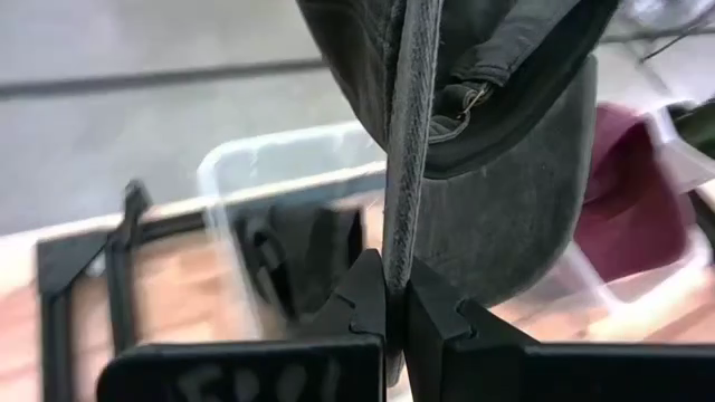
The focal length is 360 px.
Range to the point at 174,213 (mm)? The z-distance from the camera to the point at 174,213 is 420 mm.
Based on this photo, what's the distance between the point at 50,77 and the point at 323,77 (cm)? The point at 323,77 lies at a distance from the point at 50,77 of about 114.4 cm.
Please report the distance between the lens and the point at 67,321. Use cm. The point at 67,321 has a depth from the camera of 33.4 cm.
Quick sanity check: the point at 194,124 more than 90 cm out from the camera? yes
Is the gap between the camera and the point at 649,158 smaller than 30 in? yes
